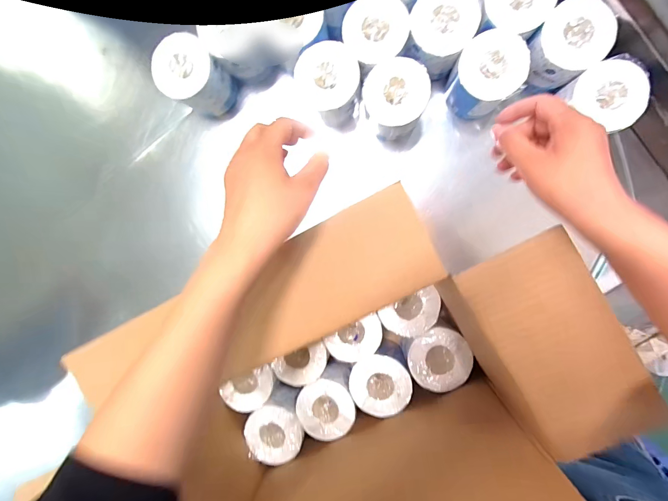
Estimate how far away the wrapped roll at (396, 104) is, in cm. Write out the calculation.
Edges: (397, 56), (397, 141)
Actual size ≈ 14.1 cm
Size in pixels = 141 − 56 = 85 px
Focal length ≈ 350 px
Distance from the camera = focal length × actual size ÷ size in pixels = 350 × 14.1 ÷ 85 = 58.1 cm
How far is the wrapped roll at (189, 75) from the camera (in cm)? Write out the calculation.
Edges: (159, 42), (223, 116)
Actual size ≈ 17.0 cm
Size in pixels = √((223 − 159)² + (116 − 42)²) = 98 px
Distance from the camera = focal length × actual size ÷ size in pixels = 350 × 17.0 ÷ 98 = 60.7 cm
